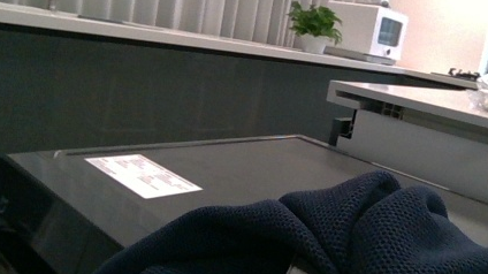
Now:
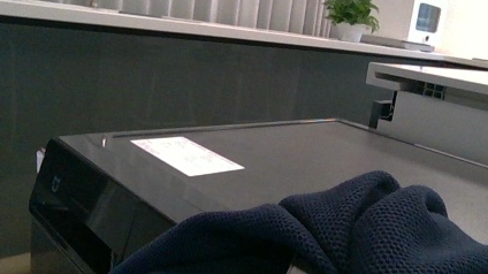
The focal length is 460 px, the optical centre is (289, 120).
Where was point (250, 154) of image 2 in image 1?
[208, 174]
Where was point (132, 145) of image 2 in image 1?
[87, 164]
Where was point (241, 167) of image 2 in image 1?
[199, 188]
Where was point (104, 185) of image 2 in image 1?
[55, 208]
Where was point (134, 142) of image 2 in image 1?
[88, 160]
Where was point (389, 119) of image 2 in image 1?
[348, 136]
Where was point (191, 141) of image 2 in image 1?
[148, 159]
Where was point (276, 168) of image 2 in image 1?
[234, 189]
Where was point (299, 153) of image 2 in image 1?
[258, 172]
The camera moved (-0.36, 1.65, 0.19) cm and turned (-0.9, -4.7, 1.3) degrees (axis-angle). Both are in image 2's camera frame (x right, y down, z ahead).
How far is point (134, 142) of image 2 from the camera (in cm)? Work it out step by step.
In image 1: (88, 160)
Lens distortion: small
Corrected for the turn = (88, 160) rotated by (0.9, 4.7, -1.3) degrees = (133, 156)
Disparity in y = 156 - 142 = 14 px
Pixels from centre = 156 - 120 = 36 px
Depth = (focal length × move down - pixels from centre × move ahead) / disparity = (460 × 1.65 - 36 × 0.19) / 14 = (759 - 6.84) / 14 = 752.16 / 14 = 53.7 cm
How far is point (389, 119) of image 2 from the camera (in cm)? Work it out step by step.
In image 1: (348, 136)
Lens distortion: small
Corrected for the turn = (348, 136) rotated by (0.9, 4.7, -1.3) degrees = (387, 127)
Disparity in y = 127 - 119 = 8 px, too small to triangulate
Depth ≈ 85.3 cm
